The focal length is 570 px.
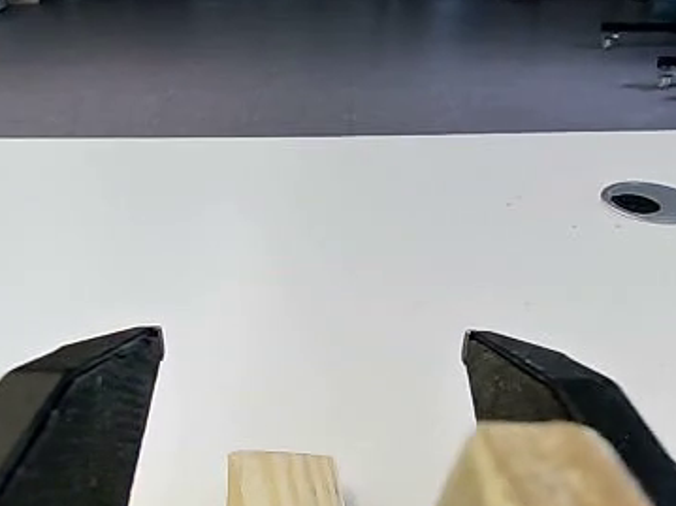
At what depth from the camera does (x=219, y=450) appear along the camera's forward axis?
0.218m

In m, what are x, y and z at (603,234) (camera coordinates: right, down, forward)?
(0.161, -0.011, 0.352)

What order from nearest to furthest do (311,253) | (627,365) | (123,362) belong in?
(123,362)
(627,365)
(311,253)

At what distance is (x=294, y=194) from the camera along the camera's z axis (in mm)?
407

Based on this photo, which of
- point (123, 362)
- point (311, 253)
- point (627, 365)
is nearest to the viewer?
point (123, 362)

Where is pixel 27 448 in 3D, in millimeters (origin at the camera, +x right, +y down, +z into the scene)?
(-33, 21, 60)

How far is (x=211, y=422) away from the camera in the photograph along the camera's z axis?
23.0 cm

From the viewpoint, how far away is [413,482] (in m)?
0.205

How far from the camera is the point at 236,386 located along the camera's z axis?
9.73 inches

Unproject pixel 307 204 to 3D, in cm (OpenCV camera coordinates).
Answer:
(-2.1, -3.3, 39.5)

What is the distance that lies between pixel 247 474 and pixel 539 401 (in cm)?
13.8

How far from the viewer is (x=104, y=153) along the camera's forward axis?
0.475 m

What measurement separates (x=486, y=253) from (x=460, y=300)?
1.99 inches

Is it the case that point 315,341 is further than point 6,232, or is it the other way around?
point 6,232

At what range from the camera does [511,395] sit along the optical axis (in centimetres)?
8.3

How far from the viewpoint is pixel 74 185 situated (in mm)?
427

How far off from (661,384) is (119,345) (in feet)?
0.779

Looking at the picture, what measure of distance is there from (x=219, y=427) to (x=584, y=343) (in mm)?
171

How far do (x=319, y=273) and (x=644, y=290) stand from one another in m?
0.172

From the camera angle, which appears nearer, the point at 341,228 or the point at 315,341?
the point at 315,341

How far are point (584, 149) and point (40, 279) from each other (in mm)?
401

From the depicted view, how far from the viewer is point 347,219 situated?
37.6cm

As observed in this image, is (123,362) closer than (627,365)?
Yes
